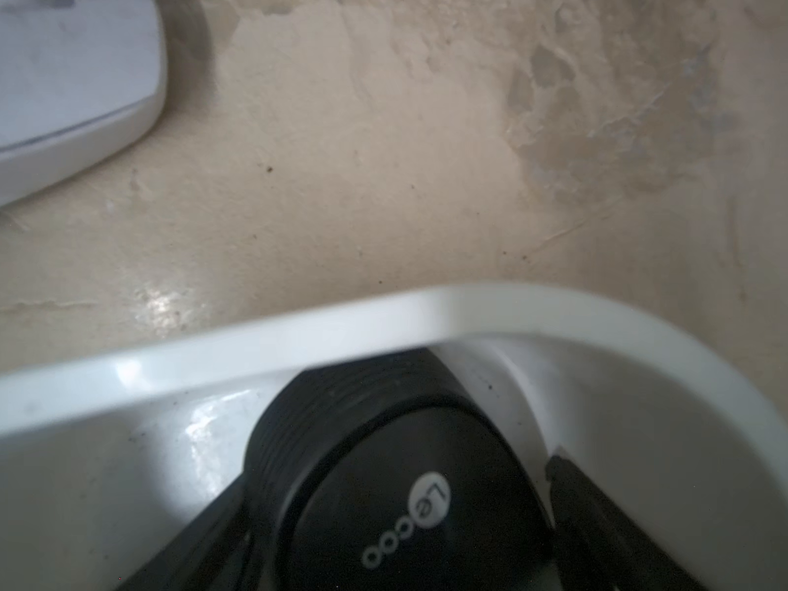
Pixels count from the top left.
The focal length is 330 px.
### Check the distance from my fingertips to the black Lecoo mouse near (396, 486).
0.034 meters

